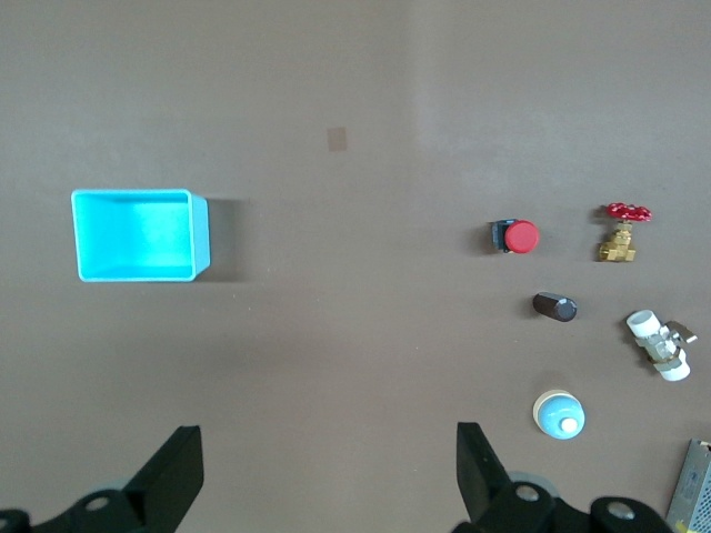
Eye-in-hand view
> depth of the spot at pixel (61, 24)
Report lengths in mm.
~545 millimeters.
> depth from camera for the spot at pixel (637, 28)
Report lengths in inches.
~20.9 inches.
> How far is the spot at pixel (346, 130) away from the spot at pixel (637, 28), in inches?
~15.0 inches.
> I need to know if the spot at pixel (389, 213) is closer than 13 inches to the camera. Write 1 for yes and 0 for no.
0
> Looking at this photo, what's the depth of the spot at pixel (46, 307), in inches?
~23.5 inches.
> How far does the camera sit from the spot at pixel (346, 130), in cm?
~55.6 centimeters.
